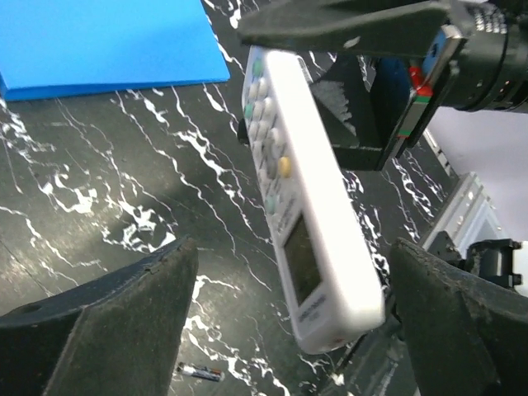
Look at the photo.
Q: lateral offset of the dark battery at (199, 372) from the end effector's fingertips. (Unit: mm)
left by 90 mm
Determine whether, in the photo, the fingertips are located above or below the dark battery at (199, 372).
above
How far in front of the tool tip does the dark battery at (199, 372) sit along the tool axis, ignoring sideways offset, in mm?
8 mm
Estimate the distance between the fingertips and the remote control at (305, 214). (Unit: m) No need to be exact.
0.04 m
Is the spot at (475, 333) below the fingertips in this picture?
yes
